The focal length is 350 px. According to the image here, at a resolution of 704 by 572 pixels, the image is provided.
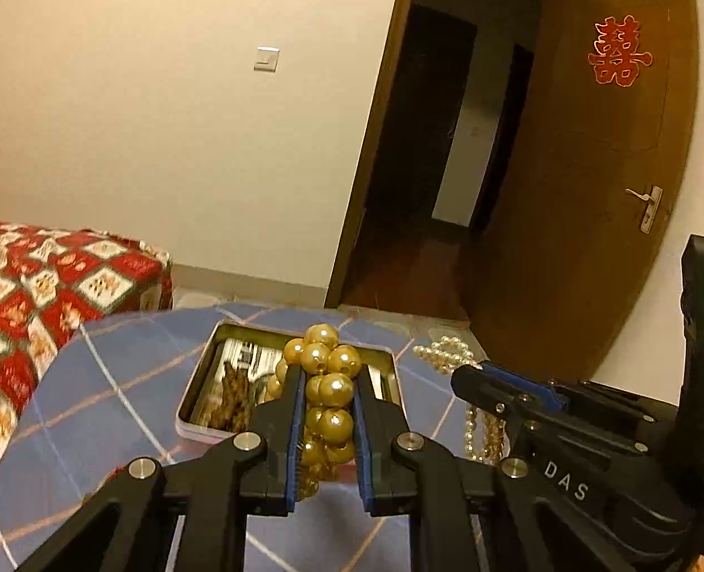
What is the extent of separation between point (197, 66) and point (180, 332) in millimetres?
1191

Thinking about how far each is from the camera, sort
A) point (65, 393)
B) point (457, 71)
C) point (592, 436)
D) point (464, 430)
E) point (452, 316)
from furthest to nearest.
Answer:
1. point (457, 71)
2. point (452, 316)
3. point (464, 430)
4. point (65, 393)
5. point (592, 436)

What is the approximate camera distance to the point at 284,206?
4.524ft

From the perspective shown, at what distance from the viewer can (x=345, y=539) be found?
8.62 inches

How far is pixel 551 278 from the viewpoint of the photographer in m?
1.235

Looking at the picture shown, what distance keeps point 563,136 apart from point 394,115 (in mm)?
1777

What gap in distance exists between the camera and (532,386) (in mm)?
157

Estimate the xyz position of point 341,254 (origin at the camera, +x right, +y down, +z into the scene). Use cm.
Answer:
(-4.8, -13.9, 152.6)

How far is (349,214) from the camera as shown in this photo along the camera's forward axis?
4.716 ft

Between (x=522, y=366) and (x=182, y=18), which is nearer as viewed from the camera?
(x=182, y=18)

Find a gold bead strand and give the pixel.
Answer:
(329, 364)

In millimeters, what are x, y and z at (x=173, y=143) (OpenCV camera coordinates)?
(-709, -578, 1170)

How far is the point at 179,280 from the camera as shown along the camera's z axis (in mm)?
1473

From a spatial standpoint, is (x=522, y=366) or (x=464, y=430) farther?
(x=522, y=366)

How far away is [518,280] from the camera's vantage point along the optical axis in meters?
1.452

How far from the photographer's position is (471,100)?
2.651 meters

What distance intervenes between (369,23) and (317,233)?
91.6cm

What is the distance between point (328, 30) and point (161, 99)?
71.2cm
